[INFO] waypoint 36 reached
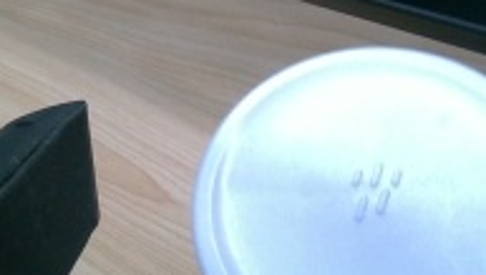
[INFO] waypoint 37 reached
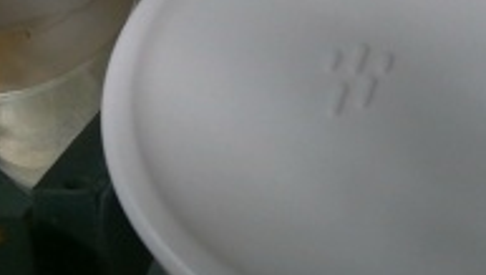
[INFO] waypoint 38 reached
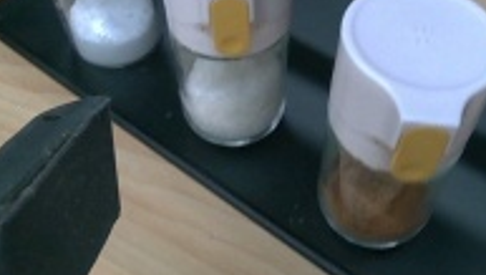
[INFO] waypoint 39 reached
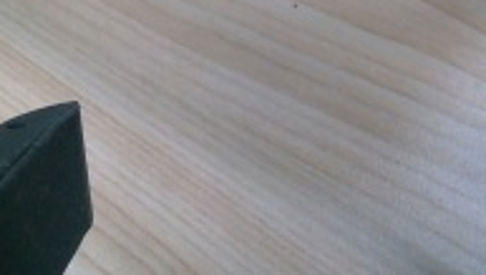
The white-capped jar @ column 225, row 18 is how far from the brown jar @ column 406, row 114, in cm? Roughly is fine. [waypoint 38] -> I get 8 cm.
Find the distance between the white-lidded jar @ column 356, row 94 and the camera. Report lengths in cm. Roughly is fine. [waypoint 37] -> Approximately 7 cm.
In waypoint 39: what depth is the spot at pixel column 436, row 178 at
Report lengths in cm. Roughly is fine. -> The depth is 13 cm.
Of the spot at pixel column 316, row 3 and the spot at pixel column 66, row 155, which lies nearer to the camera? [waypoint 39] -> The spot at pixel column 66, row 155, it seems.
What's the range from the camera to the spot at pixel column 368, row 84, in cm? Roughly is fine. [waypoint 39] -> Close to 14 cm.
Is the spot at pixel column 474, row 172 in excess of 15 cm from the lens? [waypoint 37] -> no
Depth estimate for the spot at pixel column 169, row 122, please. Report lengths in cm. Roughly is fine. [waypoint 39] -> I'd say 14 cm.
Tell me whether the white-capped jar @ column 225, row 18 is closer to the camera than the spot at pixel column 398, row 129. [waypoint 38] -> no
